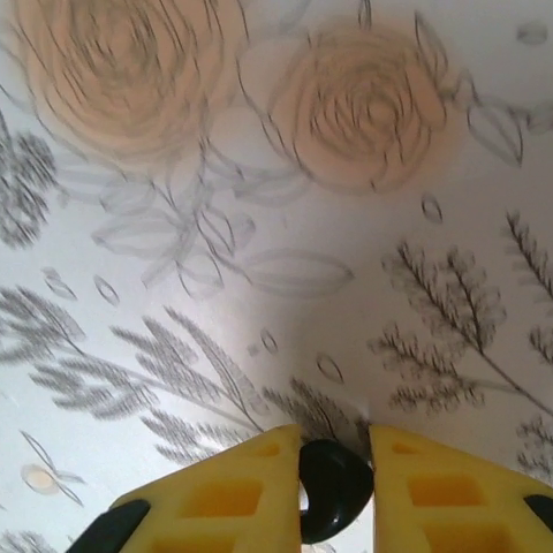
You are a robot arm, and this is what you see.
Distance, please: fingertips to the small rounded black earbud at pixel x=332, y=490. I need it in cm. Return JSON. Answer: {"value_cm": 0.8}
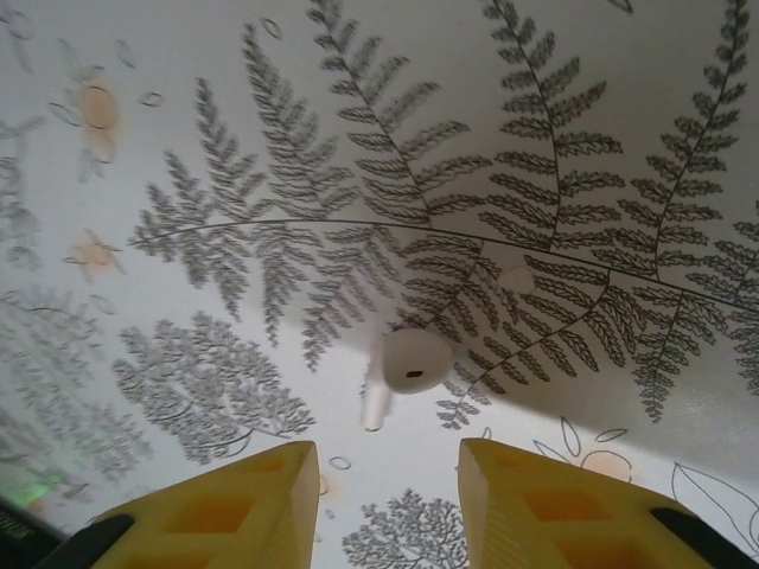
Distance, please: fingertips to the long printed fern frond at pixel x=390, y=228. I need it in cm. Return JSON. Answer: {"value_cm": 4.9}
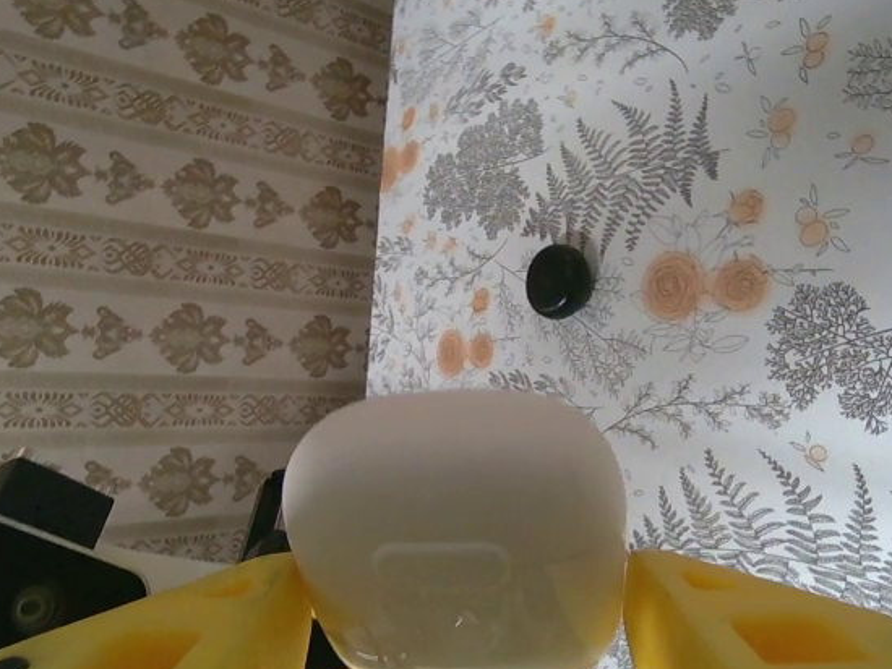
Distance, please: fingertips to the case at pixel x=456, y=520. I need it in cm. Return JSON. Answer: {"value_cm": 2.0}
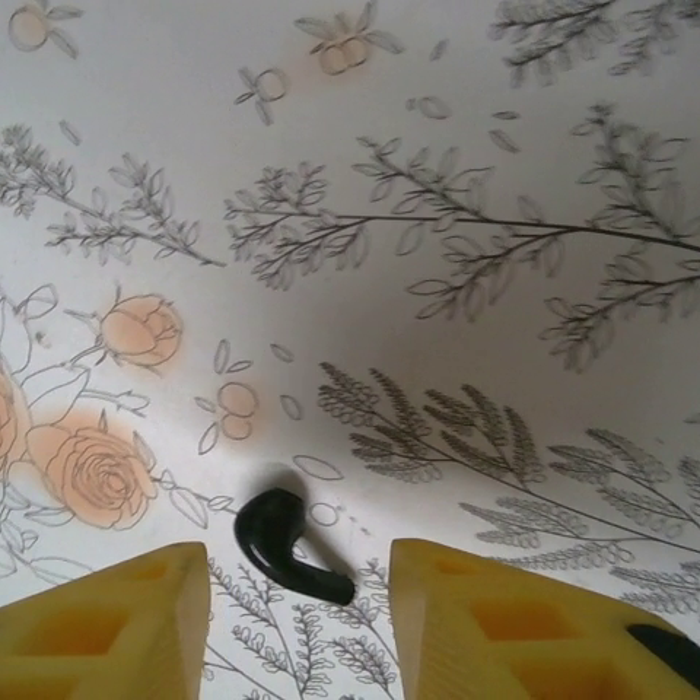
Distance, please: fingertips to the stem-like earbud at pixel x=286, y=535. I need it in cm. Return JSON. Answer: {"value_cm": 3.2}
